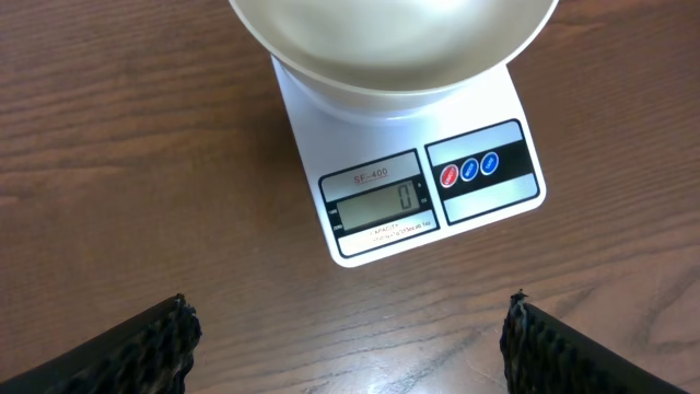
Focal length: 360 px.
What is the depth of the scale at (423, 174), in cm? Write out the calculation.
True size ≈ 15.1 cm
Edges: (304, 166), (520, 102)
Apparent size = √((520 - 304)² + (166 - 102)²) = 225 px
Depth = focal length · true size / apparent size = 360 · 15.1 / 225 = 24.2 cm
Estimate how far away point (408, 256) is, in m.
0.24
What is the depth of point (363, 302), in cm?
24.0
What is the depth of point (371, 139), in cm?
23.2
